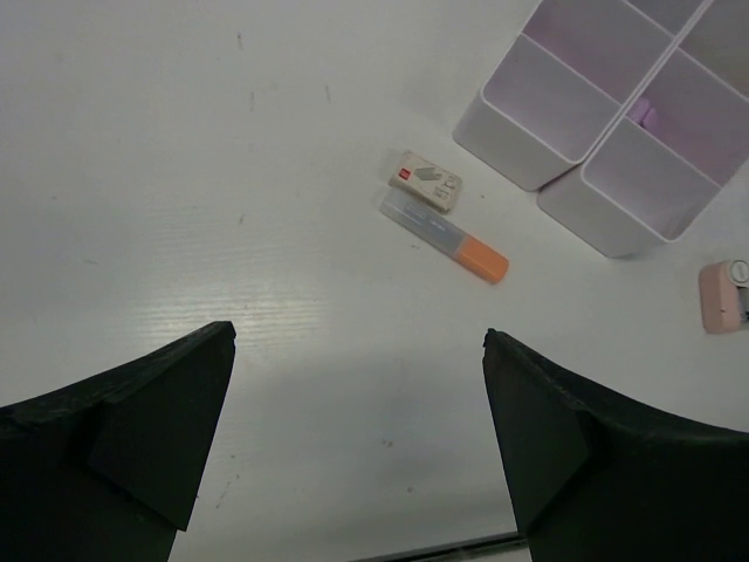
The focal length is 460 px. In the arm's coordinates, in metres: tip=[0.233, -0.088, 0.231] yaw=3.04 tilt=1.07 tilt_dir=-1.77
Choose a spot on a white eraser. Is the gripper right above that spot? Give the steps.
White eraser: pixel (417, 176)
Going straight down, the gripper lands at: (319, 355)
Error right in the picture ~ 0.075 m
Error up in the picture ~ 0.146 m
Picture right, in the arm's axes = (cos(yaw), sin(yaw)) = (cos(3.04), sin(3.04)) = (-0.995, 0.101)
Picture up, in the arm's axes = (-sin(yaw), cos(yaw)) = (-0.101, -0.995)
Move = error right * picture right + error up * picture up = 0.075 * (-0.995, 0.101) + 0.146 * (-0.101, -0.995) = (-0.089, -0.138) m
Target = tip + move = (0.233, -0.088) + (-0.089, -0.138) = (0.144, -0.226) m
Length of the move = sqrt((-0.089)**2 + (-0.138)**2) = 0.164 m
Lined up (within 0.02 m)? 0.164 >= 0.02, so no
